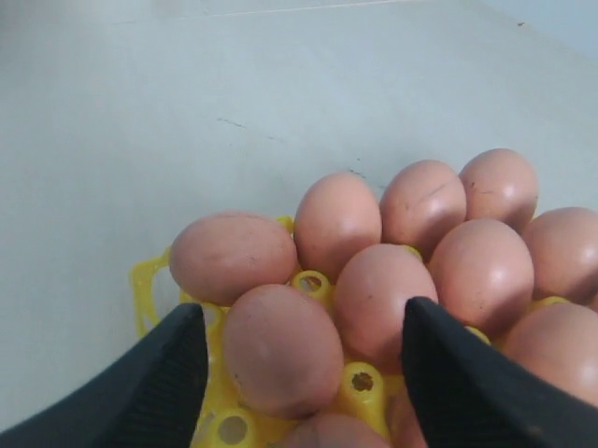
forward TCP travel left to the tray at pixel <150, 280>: 0.09m
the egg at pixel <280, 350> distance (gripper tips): 0.04m
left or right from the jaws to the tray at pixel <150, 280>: Left
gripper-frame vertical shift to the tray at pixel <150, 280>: Down: 0.04m
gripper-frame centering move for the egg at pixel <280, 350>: Left: 0.01m and down: 0.03m
